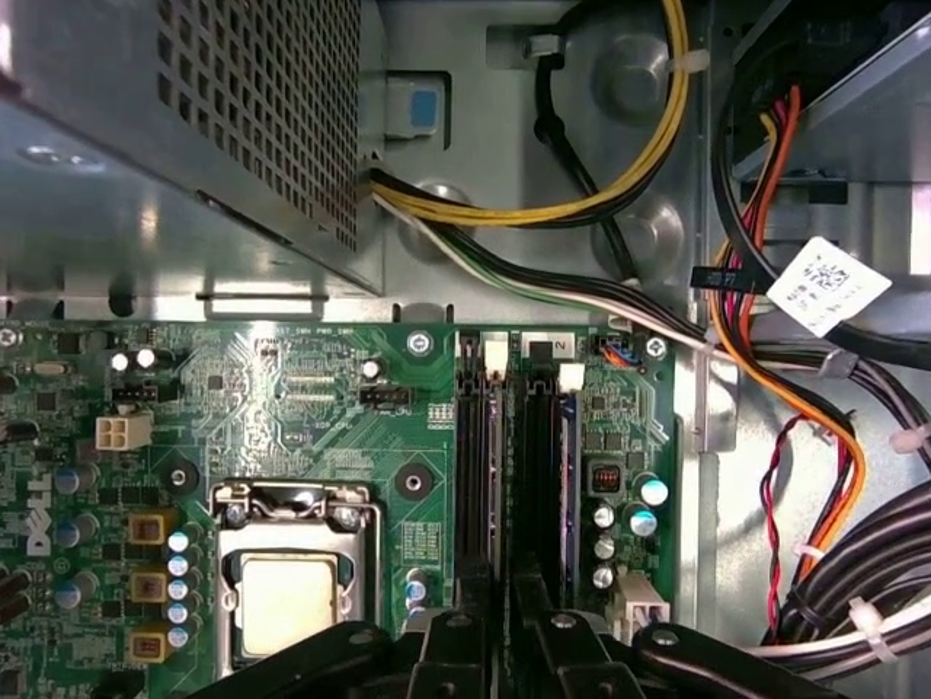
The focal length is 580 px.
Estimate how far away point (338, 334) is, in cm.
18.1
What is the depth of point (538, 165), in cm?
18.8
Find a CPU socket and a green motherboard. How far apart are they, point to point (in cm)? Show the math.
CPU socket: pixel (298, 545), depth ≈ 17.5 cm
Green motherboard: pixel (140, 430), depth ≈ 17.7 cm
Offset across the image ≈ 6.1 cm
Depth offset = 17.7 − 17.5 = 0.2 cm
Distance = √(offset across the image² + depth offset²) = √(6.1² + 0.2²) = 6.1 cm
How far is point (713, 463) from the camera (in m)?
0.187
